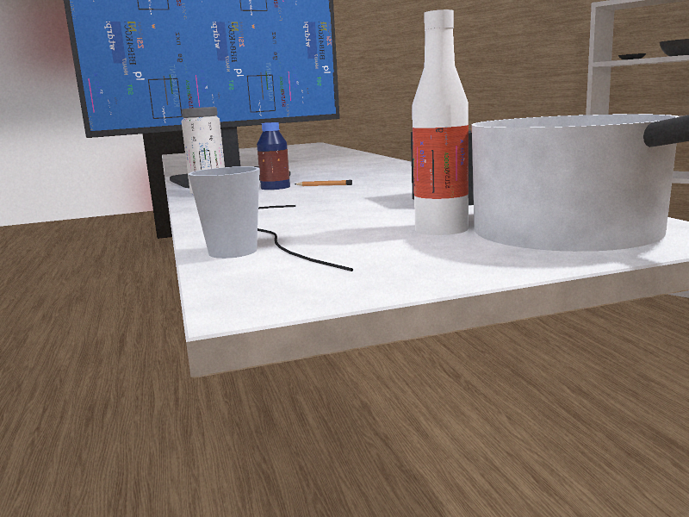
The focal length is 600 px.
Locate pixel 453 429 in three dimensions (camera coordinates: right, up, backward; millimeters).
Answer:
(283, -444, -1556)

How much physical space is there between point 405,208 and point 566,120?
0.229m

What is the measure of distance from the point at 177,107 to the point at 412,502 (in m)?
0.951

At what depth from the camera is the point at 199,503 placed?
132.4 cm

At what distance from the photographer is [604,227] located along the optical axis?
552 mm

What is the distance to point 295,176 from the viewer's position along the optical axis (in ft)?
4.006

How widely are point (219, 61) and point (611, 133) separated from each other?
85.8 cm

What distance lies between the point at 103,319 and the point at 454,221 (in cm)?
220.6

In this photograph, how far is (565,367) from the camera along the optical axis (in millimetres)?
1861

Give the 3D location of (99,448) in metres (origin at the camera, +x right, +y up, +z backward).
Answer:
(-0.638, -0.495, -1.562)

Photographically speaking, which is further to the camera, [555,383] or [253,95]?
[555,383]

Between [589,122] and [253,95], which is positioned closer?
[589,122]

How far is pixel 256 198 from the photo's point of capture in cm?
61.0

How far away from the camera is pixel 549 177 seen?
0.552 m

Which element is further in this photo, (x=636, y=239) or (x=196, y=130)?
(x=196, y=130)

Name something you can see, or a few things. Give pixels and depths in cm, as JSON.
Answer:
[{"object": "bottle", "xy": [273, 158], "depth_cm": 103.9}, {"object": "pencil", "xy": [325, 183], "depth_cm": 106.0}, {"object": "monitor", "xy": [202, 65], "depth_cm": 116.8}, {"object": "pot", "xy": [574, 180], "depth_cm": 54.4}]

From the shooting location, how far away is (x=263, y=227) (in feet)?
2.441

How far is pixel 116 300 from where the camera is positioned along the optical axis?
2.762 meters
